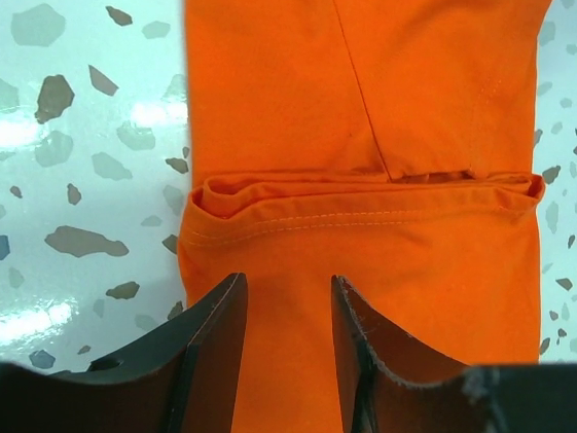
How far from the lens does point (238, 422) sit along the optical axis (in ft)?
0.620

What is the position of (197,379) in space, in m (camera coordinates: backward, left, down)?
(-0.079, 0.018, 0.032)

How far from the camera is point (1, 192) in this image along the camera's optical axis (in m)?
0.162

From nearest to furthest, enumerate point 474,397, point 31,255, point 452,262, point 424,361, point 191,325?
point 474,397 < point 424,361 < point 191,325 < point 31,255 < point 452,262

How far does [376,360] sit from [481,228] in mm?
185

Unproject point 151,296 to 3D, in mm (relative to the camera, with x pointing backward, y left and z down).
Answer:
(-185, 62, 36)

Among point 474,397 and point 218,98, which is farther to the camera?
point 218,98

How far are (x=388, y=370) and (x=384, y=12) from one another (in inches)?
7.27

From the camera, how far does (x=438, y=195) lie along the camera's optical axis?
0.210 meters

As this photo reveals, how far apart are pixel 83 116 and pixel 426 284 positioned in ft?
0.605

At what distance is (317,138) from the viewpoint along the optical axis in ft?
0.627

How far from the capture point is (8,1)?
0.157 m

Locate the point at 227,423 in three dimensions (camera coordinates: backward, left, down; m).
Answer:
(-0.111, 0.017, 0.057)

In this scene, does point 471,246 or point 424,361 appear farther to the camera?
point 471,246

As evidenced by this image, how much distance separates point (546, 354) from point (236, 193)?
25.9 cm

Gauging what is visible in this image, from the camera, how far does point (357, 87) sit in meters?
0.195

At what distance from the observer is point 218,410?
0.324 ft

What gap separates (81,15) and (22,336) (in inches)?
5.25

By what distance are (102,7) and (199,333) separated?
0.147 m

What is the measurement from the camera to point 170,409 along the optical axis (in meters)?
0.064

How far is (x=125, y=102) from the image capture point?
0.174 m

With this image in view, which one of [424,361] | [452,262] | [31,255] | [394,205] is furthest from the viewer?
[452,262]

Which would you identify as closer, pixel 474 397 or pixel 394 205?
pixel 474 397
